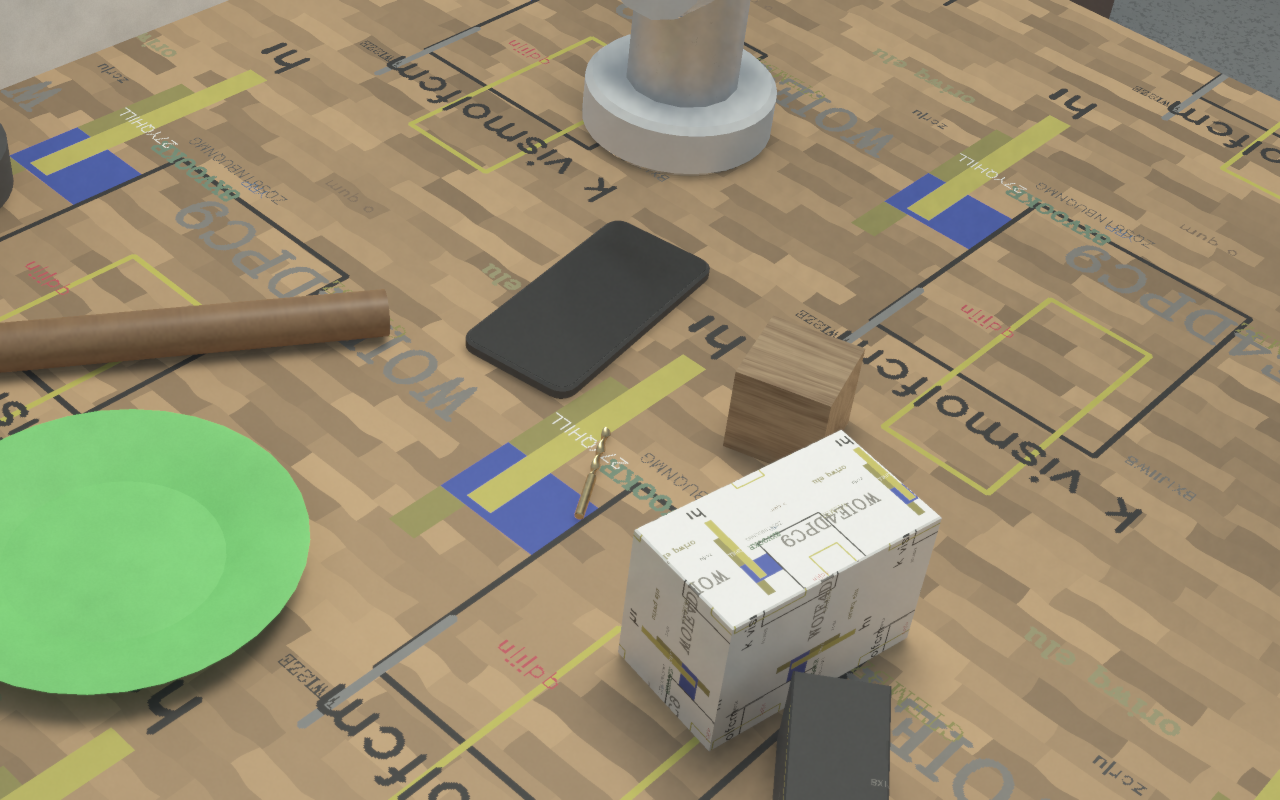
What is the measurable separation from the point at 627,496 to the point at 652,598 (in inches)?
4.97

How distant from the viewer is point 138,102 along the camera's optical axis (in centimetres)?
111.6

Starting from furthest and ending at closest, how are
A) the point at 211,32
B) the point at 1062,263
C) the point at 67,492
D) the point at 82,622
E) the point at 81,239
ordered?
1. the point at 211,32
2. the point at 1062,263
3. the point at 81,239
4. the point at 67,492
5. the point at 82,622

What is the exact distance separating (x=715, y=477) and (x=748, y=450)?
0.025 meters

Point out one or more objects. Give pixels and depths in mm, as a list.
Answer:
- phone [587, 309]: 995 mm

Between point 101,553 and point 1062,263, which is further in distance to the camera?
point 1062,263

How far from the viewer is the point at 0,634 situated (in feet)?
2.589

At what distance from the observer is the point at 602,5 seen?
1254 mm

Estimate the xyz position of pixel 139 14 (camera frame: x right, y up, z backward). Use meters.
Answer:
(-0.317, 0.244, -1.163)

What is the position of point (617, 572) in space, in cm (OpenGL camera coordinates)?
(-1.1, -8.1, -86.4)

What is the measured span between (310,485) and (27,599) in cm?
14.2

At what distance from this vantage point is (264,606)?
2.657ft

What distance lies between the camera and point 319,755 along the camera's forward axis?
30.35 inches

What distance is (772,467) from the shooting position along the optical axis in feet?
2.657

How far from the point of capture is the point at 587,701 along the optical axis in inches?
31.72

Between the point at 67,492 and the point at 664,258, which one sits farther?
the point at 664,258

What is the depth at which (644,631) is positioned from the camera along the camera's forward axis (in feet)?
2.622

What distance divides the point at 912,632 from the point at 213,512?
33.2 centimetres
